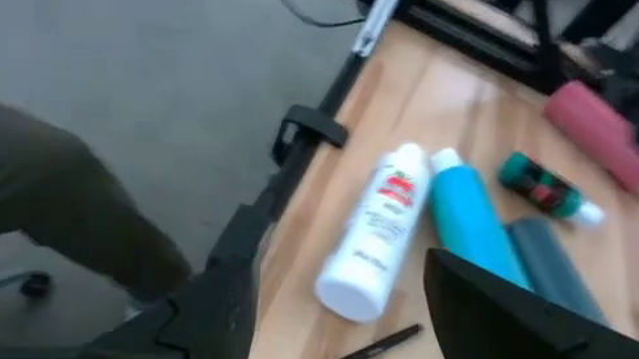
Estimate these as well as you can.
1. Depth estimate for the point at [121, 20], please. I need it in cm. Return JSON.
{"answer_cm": 163.5}
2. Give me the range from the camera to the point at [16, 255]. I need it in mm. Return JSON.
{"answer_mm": 992}
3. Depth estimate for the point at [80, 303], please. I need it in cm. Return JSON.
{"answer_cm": 97.6}
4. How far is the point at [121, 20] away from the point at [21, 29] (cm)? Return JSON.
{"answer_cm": 34.1}
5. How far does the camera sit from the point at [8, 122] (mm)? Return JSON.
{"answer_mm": 498}
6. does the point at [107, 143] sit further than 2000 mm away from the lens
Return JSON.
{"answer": false}
